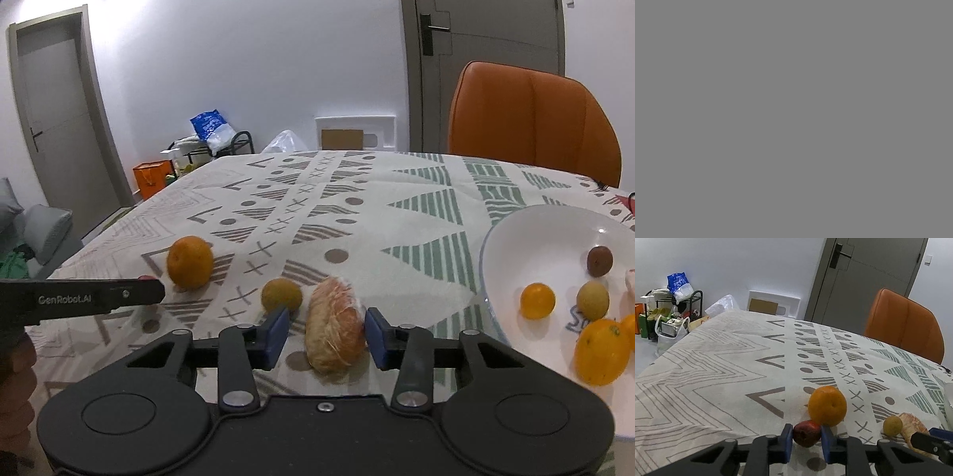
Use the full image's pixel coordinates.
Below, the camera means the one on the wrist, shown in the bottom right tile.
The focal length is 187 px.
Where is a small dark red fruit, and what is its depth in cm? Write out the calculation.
Location: (806, 436)
Opposite edges: (799, 445), (813, 422)
Size in the image = sqrt((813 - 799)**2 + (445 - 422)**2) = 27 px
Physical size ~ 2.2 cm
Distance from the camera = focal length * physical size / size in the image = 187 * 2.2 / 27 = 15.2 cm
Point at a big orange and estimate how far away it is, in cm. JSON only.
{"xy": [827, 406], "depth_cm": 18.0}
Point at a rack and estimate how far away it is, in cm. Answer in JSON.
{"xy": [701, 303], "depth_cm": 141.6}
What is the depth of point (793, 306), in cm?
153.0
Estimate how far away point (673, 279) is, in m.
1.092
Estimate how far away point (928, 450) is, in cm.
15.6
